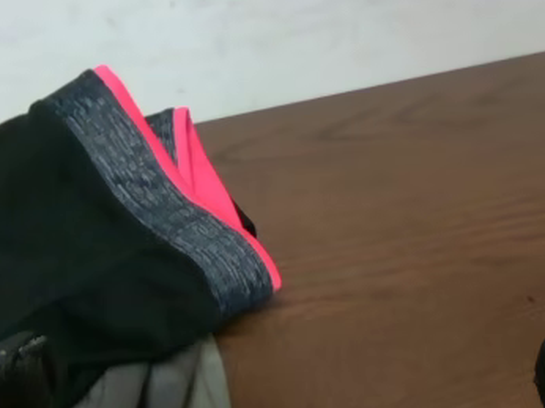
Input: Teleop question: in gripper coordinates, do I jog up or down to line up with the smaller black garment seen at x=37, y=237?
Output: down
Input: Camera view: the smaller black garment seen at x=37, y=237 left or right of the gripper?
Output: left
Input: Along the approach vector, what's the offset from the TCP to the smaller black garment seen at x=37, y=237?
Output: 14.4 centimetres
